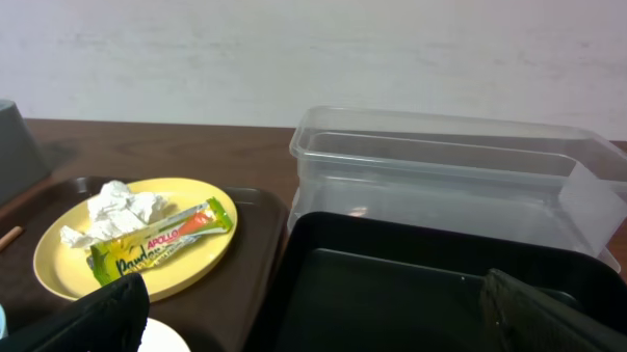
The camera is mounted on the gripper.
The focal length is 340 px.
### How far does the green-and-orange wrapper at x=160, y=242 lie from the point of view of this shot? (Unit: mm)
322 mm

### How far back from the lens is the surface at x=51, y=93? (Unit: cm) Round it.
60 cm

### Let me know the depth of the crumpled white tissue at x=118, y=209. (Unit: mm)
326 mm

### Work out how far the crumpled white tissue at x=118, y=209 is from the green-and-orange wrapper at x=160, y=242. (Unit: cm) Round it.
5 cm

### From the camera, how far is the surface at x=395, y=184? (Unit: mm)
355 mm

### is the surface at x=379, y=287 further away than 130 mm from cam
yes

